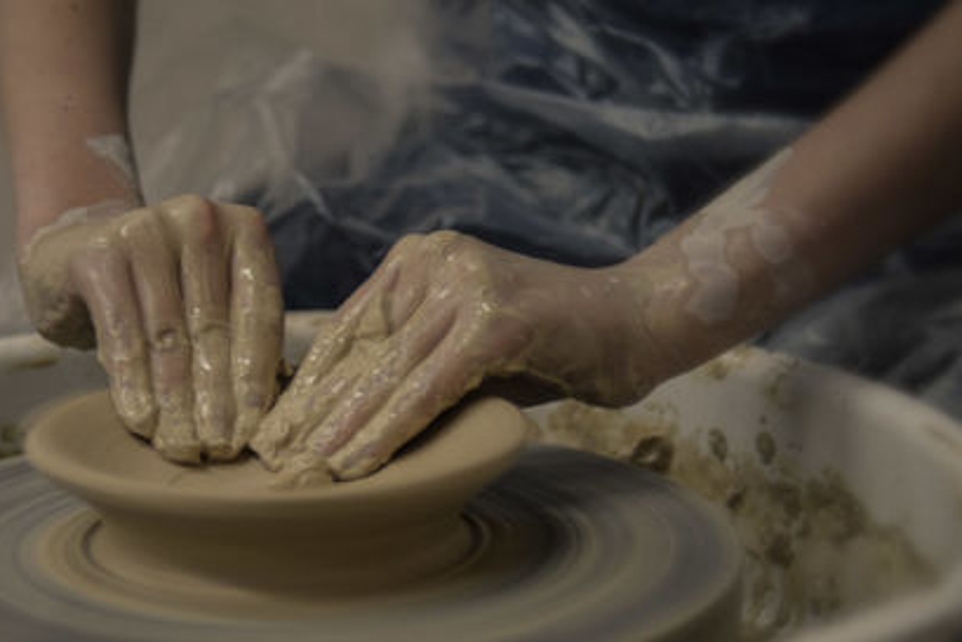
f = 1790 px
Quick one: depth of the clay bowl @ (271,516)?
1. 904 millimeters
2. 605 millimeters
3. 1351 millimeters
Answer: 2
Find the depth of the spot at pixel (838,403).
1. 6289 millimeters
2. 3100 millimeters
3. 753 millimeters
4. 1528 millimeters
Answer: 3
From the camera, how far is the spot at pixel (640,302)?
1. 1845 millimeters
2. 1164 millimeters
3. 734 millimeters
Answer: 3
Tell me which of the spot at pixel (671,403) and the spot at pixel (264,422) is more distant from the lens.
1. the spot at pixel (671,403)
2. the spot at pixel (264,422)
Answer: 1
